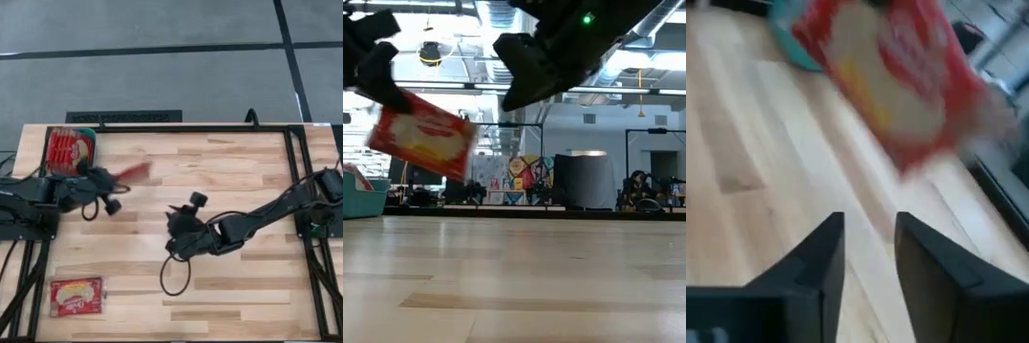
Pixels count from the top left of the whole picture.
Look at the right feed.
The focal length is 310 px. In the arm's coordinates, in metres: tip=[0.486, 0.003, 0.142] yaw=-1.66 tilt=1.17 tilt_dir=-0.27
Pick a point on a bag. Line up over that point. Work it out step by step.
Bag: pixel (900, 67)
Where the gripper would land: (768, 341)
Gap right in the image ≈ 0.039 m
Gap up in the image ≈ 0.162 m
Image right, in the arm's axes = (cos(yaw), sin(yaw)) = (cos(-1.66), sin(-1.66)) = (-0.089, -0.996)
Image up, in the arm's axes = (-sin(yaw), cos(yaw)) = (0.996, -0.089)
Move = gap right × image right + gap up × image up = 0.039 × (-0.089, -0.996) + 0.162 × (0.996, -0.089) = (0.158, -0.053) m
Goal = tip + move = (0.486, 0.003) + (0.158, -0.053) = (0.644, -0.050) m
Distance to move = √(0.158² + (-0.053)²) = 0.167 m
Lined up to begin with (within 0.02 m)? 0.167 ≥ 0.02, so no
